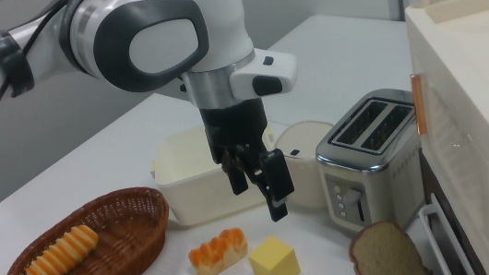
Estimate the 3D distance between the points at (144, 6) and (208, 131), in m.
0.182
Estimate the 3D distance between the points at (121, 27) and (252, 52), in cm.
15.9
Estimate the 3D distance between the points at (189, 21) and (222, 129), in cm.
14.6
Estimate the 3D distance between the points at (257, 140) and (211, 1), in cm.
17.7
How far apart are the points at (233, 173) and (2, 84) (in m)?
0.305
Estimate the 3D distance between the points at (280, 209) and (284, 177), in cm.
5.4
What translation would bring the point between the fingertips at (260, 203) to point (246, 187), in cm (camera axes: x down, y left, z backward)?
-1.7, 2.1, -3.5
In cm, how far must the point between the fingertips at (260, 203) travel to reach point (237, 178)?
4.9
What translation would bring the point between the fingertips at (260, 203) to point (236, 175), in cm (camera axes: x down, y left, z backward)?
-3.5, 3.4, -1.8
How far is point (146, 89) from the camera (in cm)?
55.5
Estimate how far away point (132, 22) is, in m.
0.517
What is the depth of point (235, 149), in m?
0.690
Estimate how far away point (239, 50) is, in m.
0.606
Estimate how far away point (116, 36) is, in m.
0.515
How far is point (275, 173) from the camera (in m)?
0.649
